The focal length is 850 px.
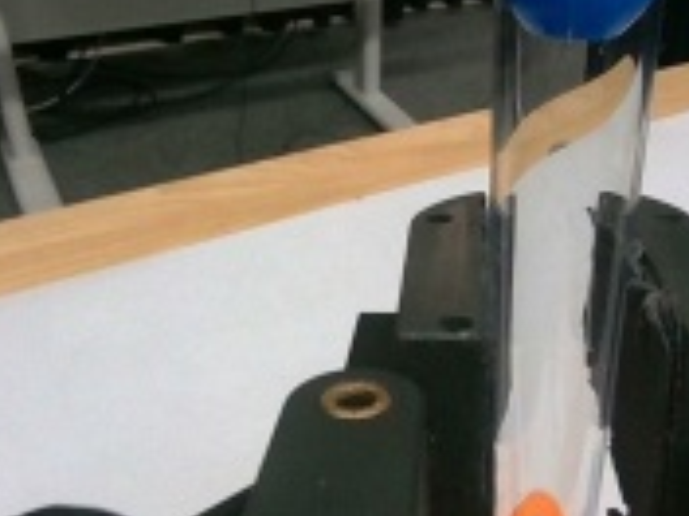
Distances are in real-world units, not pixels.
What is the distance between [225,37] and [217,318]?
6.692 ft

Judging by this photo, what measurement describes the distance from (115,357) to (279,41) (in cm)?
206.7

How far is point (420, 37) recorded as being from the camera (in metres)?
2.382

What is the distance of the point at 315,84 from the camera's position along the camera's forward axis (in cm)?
211.0

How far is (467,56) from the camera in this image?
2.266 m

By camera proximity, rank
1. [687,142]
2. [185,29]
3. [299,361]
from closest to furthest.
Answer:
[299,361]
[687,142]
[185,29]

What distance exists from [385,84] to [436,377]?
2087 millimetres

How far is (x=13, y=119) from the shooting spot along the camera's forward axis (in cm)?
167.7

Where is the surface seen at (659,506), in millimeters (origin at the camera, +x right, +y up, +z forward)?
(29, -23, 76)

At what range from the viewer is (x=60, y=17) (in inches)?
65.69

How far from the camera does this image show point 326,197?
20.05 inches

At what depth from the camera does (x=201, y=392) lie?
34.9 cm

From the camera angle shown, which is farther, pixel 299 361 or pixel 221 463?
pixel 299 361

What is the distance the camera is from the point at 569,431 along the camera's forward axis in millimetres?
79

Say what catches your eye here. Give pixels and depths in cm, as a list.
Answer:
- tube [573, 259]: 6.9 cm

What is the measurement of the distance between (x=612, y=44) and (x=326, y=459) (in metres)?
0.037

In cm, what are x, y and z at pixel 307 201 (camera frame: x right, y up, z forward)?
(-2.0, 3.3, 50.6)

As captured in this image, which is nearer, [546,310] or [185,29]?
[546,310]
